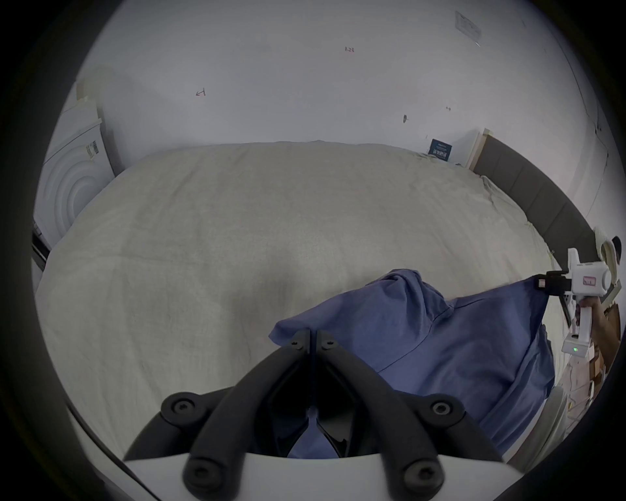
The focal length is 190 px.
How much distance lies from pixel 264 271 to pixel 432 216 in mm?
406

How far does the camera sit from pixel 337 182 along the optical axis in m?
0.45

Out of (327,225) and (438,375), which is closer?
(438,375)

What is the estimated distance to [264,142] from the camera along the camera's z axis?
0.76 metres

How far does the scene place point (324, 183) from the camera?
43.7 cm

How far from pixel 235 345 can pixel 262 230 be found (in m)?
0.19

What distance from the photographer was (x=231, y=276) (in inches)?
9.36

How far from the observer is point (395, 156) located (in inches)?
27.04

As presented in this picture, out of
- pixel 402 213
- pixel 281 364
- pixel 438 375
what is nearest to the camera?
pixel 281 364

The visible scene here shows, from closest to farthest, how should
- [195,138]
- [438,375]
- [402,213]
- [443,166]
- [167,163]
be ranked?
[438,375] < [402,213] < [167,163] < [195,138] < [443,166]

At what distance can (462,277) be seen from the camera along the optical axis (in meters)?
0.28

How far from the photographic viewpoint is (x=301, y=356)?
8.1cm

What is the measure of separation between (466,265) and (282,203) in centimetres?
40.6

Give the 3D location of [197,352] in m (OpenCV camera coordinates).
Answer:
(-0.135, 0.118, 0.165)

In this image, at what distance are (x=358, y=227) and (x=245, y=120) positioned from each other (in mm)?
756

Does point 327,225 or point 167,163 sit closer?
point 327,225

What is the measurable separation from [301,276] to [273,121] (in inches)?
30.75

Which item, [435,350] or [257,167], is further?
[257,167]

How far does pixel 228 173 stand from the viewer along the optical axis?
0.45 meters

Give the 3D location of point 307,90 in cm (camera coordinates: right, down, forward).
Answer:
(-2.7, -69.7, 60.2)

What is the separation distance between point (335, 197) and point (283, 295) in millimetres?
253

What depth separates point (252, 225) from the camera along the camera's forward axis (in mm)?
309

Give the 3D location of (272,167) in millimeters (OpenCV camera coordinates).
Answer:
(-117, -240, 490)
